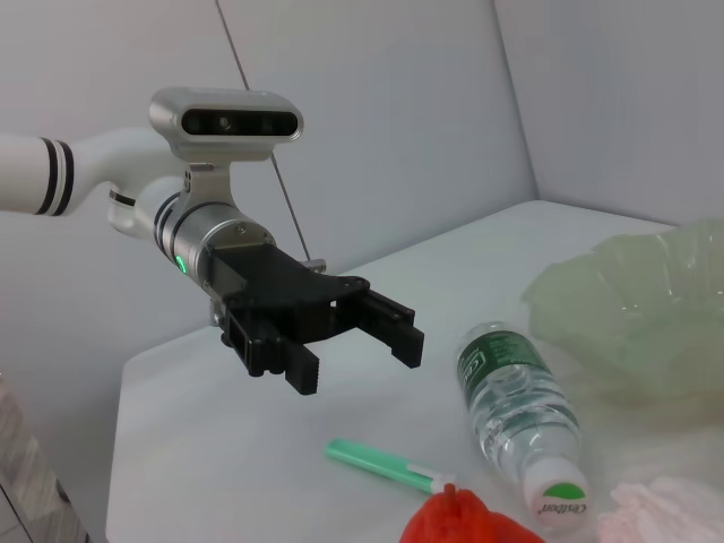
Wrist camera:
Input: quick check: the spot at 372,448 or the spot at 420,242 closer to cam?
Output: The spot at 372,448
Input: Quick one: depth of the spot at 576,518?
Output: 34.6 cm
Input: Please identify which of the spot at 508,463 and the spot at 87,395 is nearest the camera.
Output: The spot at 508,463
Input: What distance is the spot at 688,293 from the camera at?
Output: 54.5 cm
Input: i need the depth for the spot at 389,410
Output: 53.7 cm
